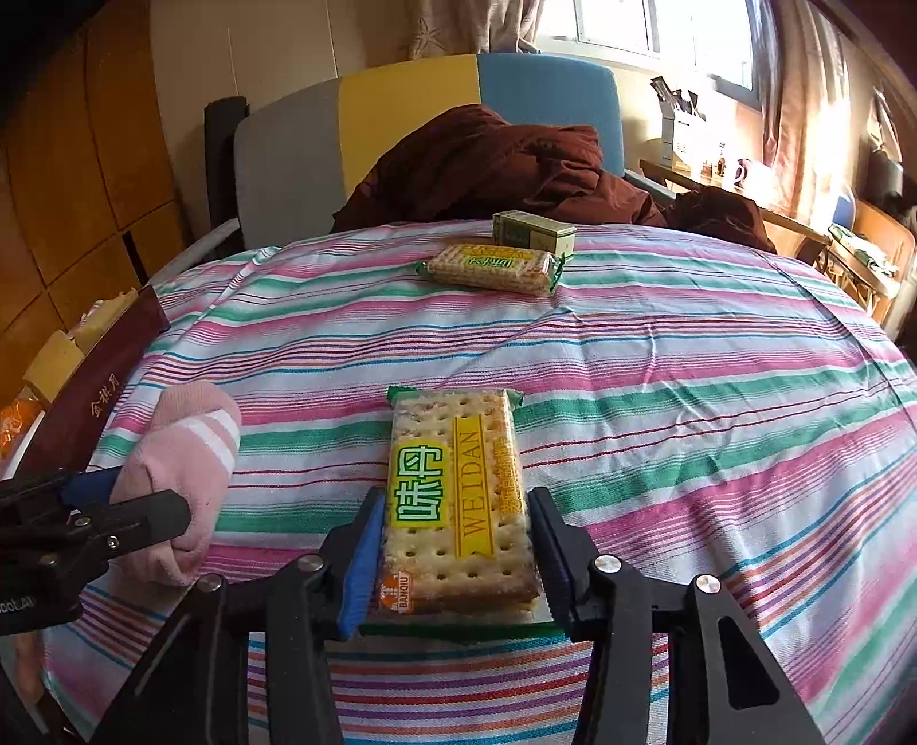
Suppose the image is cut down the middle and the two halves trade places. Would the part of the striped cloth at (714, 412) then sit in the left-hand half? Yes.
If the image were rotated by four quarter turns, would the striped cloth at (714, 412) sit on the left or right? Right.
